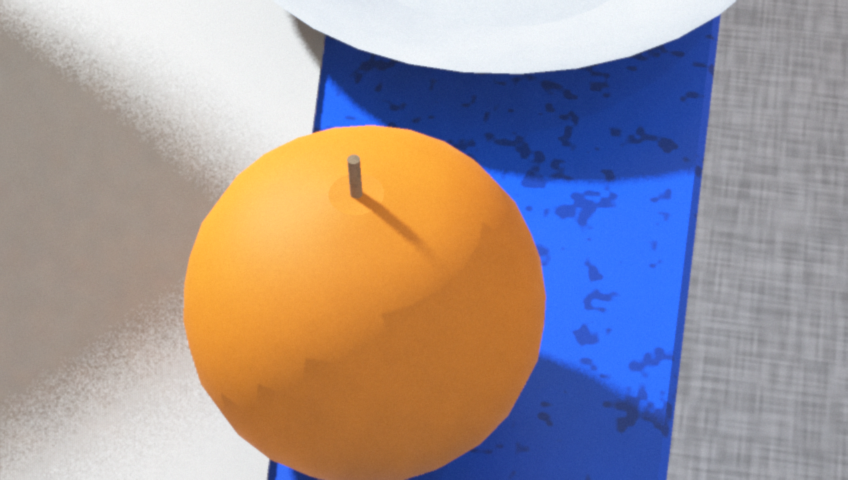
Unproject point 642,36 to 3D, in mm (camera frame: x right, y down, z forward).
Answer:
(56, -52, 444)

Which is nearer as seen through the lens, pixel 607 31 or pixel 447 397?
pixel 447 397

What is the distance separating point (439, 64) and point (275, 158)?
0.09 meters

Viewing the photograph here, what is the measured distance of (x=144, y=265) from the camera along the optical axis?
425 millimetres

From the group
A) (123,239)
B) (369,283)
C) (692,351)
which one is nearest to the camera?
(369,283)

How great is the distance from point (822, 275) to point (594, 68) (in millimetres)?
1082

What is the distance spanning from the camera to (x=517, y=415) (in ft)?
1.30

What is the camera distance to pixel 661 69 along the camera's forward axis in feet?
1.53

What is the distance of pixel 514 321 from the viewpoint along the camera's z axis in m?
0.35

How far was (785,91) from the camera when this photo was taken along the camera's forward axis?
1648 mm

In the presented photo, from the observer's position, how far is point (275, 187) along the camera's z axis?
0.35 meters

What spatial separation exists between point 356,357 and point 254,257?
0.095ft

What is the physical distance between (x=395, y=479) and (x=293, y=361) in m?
0.04

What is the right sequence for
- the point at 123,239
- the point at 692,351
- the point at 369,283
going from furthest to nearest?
the point at 692,351
the point at 123,239
the point at 369,283

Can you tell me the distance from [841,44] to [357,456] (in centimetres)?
142.4

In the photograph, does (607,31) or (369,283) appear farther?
(607,31)

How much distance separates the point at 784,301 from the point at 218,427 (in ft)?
3.77

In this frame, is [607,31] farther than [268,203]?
Yes

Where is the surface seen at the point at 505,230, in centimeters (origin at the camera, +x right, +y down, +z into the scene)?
(1.7, -0.2, 35.2)

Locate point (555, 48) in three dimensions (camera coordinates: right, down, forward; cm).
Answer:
(3.4, -5.0, 44.8)

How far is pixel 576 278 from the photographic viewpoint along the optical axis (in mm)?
422

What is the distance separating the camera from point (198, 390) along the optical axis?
40.0 centimetres

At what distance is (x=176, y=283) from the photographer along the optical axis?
0.42m
